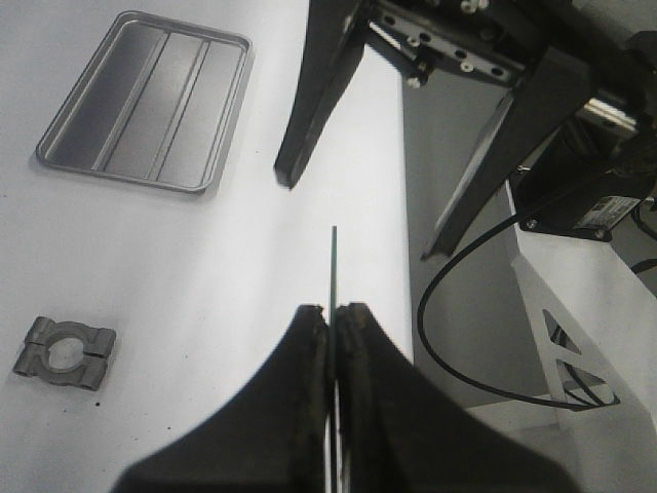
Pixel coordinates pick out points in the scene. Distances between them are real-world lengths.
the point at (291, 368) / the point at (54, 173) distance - 0.41 m
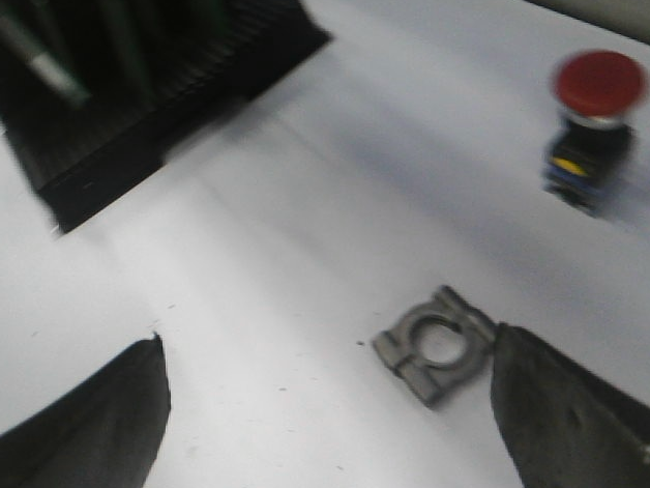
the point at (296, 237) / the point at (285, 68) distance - 0.17 m
